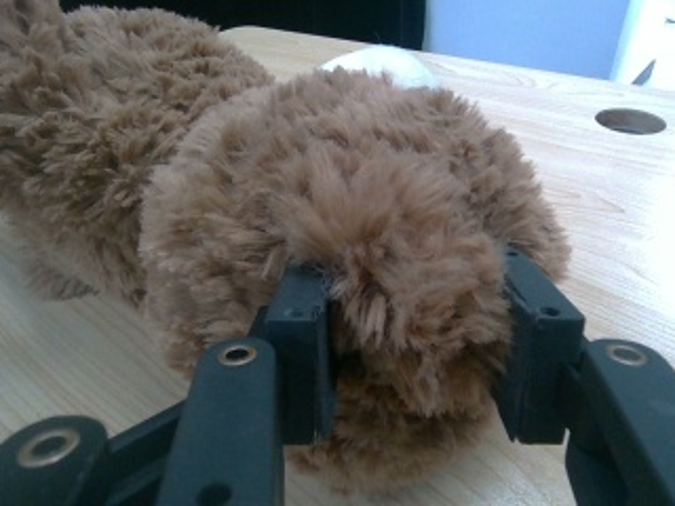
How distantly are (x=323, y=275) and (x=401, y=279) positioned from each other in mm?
15

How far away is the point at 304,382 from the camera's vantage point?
0.076 meters

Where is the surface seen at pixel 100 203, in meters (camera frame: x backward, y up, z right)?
(-0.174, 0.018, -0.088)

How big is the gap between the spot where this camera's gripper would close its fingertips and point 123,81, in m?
0.137

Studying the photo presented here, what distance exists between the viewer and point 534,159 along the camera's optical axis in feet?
1.020

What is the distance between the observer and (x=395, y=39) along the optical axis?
1.674 m

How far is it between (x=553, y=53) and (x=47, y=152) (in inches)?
70.68

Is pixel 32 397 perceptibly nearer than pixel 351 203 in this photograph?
No

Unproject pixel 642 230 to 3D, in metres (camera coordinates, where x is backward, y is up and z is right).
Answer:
(-0.241, 0.012, 0.167)

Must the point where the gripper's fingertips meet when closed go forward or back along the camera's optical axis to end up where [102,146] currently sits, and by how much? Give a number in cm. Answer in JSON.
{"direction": "forward", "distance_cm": 5.9}

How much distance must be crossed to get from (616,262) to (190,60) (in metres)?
0.218

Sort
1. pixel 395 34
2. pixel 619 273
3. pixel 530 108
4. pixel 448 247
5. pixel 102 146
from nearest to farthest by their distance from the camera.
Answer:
pixel 448 247 < pixel 102 146 < pixel 619 273 < pixel 530 108 < pixel 395 34

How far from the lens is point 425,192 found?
9.0cm

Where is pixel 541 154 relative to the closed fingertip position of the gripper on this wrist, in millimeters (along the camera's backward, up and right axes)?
(-202, 78, 128)

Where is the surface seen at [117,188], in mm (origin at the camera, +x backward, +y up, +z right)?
(-172, 24, -80)

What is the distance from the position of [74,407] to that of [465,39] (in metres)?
1.900

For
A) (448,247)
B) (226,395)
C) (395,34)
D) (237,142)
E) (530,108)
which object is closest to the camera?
(226,395)

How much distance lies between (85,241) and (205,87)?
7.5 centimetres

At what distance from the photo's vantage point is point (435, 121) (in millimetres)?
113

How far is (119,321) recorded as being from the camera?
0.721ft

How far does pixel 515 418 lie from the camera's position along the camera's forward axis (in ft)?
0.262

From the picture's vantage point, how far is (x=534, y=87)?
1.367 ft

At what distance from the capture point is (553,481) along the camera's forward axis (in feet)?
0.475

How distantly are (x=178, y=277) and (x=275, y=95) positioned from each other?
0.177ft

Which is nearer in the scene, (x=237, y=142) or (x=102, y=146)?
(x=237, y=142)

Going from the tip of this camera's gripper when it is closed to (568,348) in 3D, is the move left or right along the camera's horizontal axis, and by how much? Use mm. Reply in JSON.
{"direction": "right", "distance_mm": 23}

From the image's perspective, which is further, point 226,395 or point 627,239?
point 627,239
